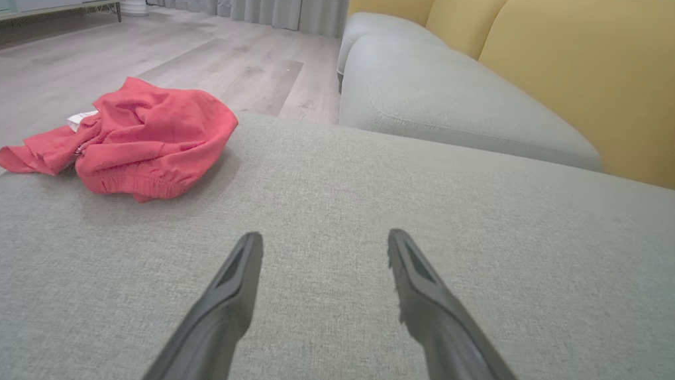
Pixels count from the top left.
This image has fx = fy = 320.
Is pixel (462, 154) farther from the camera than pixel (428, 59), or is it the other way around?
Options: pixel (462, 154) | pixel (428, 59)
pixel (428, 59)
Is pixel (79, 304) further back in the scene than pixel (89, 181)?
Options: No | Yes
No
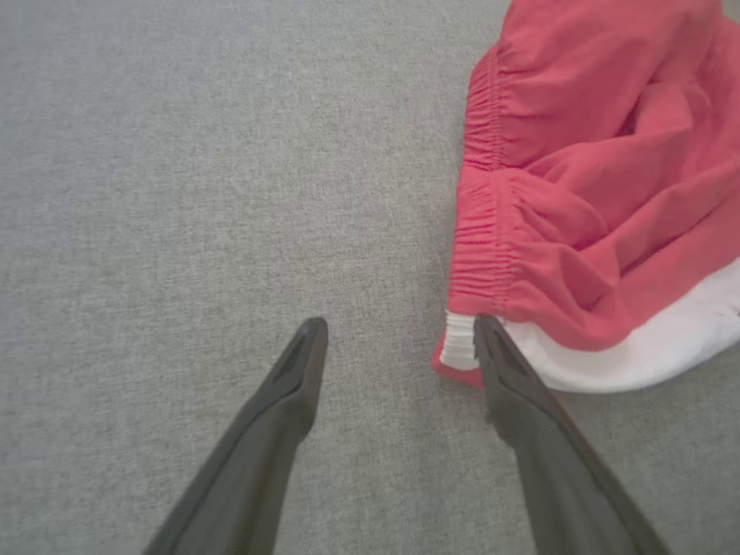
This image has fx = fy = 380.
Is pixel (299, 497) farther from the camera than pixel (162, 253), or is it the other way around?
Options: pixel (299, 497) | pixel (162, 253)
pixel (162, 253)
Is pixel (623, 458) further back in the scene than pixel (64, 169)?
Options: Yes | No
No
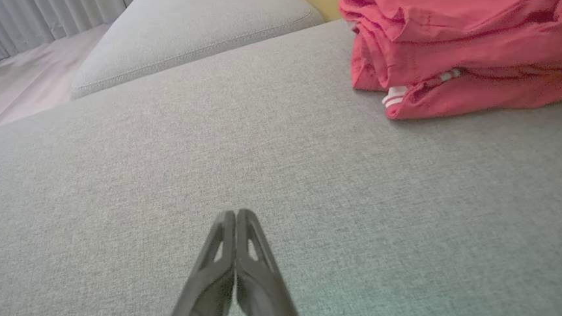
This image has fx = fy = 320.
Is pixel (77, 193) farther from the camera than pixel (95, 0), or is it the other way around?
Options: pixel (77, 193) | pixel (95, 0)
pixel (95, 0)
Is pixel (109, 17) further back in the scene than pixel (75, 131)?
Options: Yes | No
Yes
